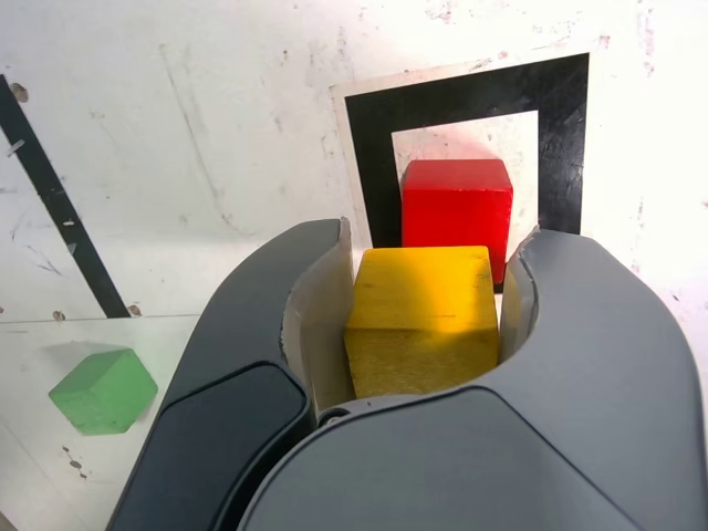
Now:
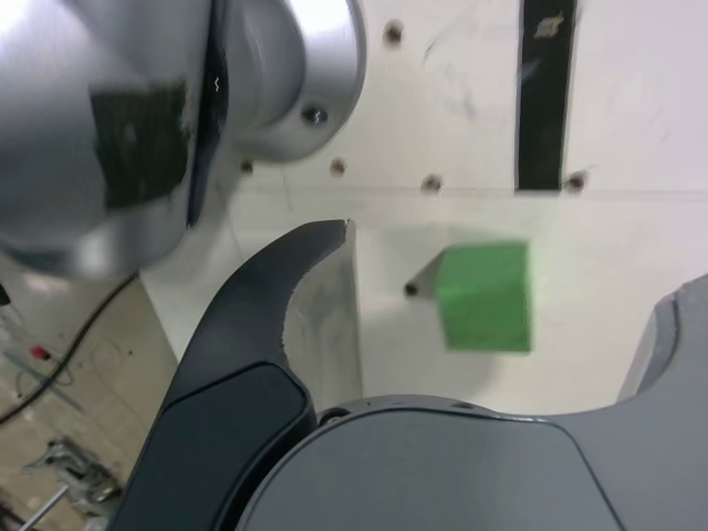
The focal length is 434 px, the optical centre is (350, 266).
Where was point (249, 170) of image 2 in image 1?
out of view
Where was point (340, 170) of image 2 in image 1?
[0, 311]
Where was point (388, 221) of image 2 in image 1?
[47, 342]
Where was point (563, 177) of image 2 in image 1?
[127, 308]
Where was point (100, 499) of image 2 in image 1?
out of view
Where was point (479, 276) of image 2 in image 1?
[78, 383]
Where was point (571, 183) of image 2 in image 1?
[133, 312]
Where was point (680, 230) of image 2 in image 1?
hidden
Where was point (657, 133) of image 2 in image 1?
[157, 280]
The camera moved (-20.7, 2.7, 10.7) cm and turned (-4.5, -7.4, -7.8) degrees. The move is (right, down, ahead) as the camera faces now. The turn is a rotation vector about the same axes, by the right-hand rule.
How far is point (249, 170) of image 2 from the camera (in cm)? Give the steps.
Same point in image 1: out of view, so can't triangulate
Depth: about 25.6 cm
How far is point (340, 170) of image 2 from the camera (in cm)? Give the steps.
Same point in image 1: (0, 311)
Lens distortion: small
Corrected for the turn = (0, 311) rotated by (4.5, 7.4, 7.8) degrees = (84, 234)
Shift in x = 84 - 340 = -256 px
Pixels from centre = 84 - 350 = -266 px
Depth = (focal length * move right - pixels from centre * move ahead) / shift = (434 * (-20.7) - (-266) * 10.7) / (-256) = (-8983.8 - (-2846.2)) / (-256) = -6137.6 / (-256) = 24.0 cm
